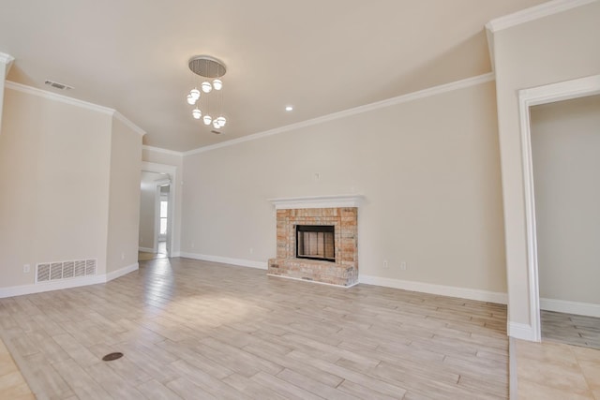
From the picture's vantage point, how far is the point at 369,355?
2.47 metres

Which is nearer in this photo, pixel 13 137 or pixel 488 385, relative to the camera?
pixel 488 385

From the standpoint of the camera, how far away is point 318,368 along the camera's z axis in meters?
2.27

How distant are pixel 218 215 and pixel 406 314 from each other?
17.7 ft

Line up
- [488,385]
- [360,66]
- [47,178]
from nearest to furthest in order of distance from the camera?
[488,385] < [360,66] < [47,178]

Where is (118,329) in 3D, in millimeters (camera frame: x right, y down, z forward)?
(-1930, 1377, 3062)

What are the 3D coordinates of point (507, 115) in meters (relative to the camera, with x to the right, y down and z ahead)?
(2.13, -0.87, 2.96)

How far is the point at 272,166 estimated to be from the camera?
6.60m

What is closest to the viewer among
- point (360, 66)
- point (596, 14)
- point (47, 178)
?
point (596, 14)

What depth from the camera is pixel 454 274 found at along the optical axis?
167 inches

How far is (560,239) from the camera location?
11.7 feet

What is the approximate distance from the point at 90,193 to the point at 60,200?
1.46 feet

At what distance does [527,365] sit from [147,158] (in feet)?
28.0

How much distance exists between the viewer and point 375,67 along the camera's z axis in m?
3.90

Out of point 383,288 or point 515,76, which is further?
point 383,288

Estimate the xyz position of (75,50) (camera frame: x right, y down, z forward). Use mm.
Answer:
(-2695, -1801, 3455)

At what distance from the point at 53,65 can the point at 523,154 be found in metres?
5.69

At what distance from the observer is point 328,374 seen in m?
2.19

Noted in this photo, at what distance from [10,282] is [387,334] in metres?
5.39

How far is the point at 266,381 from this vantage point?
2092 millimetres

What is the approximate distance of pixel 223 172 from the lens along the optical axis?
7.57 metres

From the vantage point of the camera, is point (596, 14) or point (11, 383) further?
point (596, 14)

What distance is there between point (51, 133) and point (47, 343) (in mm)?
3604
